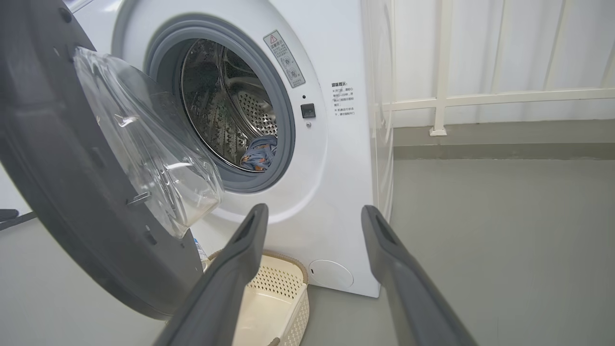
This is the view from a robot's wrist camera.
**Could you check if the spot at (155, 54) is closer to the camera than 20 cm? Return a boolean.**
false

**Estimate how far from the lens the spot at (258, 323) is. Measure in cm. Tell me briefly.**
About 55.7 cm.

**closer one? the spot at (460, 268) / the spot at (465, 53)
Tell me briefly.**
The spot at (460, 268) is closest.

